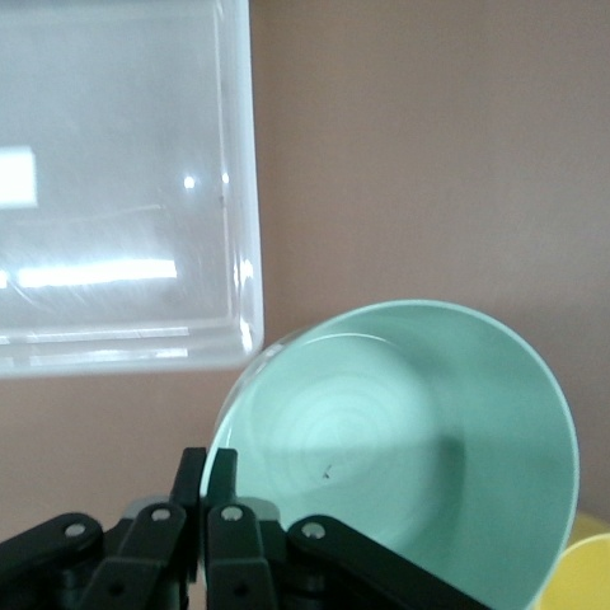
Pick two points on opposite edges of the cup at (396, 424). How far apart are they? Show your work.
Physical size ≈ 10.4 cm
Opposite edges: (249, 368), (576, 494)
Size in pixels = √((576 − 249)² + (494 − 368)²) = 350 px
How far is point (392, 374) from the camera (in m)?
0.189
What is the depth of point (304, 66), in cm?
32.3
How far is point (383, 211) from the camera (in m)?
0.326
